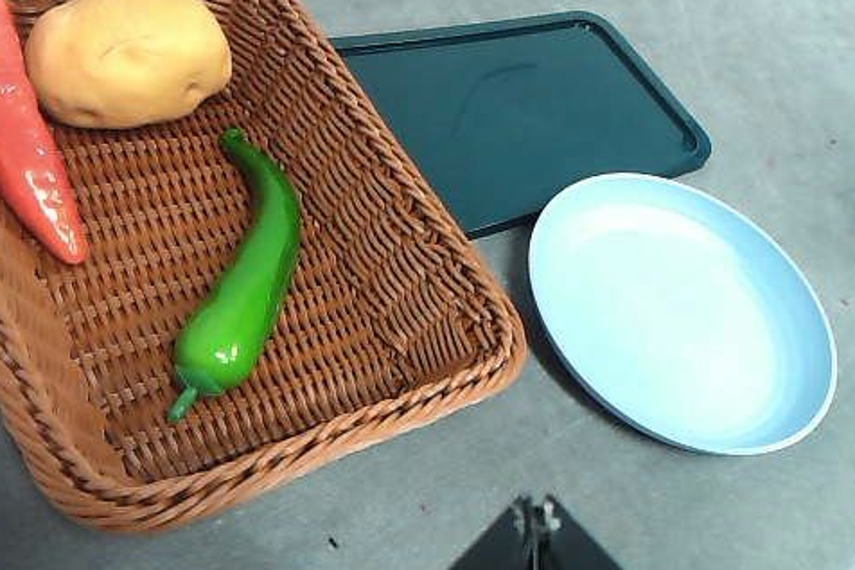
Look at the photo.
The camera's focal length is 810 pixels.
[request] Would a move to the left bring the gripper in line with the brown wicker basket at (421, 270)?
A: No
B: Yes
[reply] B
[request] For alignment with the tan potato at (128, 51), how should the TCP move sideways and vertically in the tool frame?
A: right by 0.184 metres, then down by 0.072 metres
B: left by 0.184 metres, then up by 0.072 metres
C: right by 0.184 metres, then up by 0.072 metres
D: left by 0.184 metres, then down by 0.072 metres
[reply] B
[request] Is the orange carrot at (6, 112) positioned less than 0.77 metres from the arm's fingertips?
A: Yes
B: No
[reply] A
[request] Is the gap between the fingertips and the long glossy green pepper at (241, 285) smaller than 0.6 metres?
A: Yes
B: No
[reply] A
[request] After going 0.39 metres forward, am I still short of the tan potato at (128, 51)?
A: No
B: Yes
[reply] A
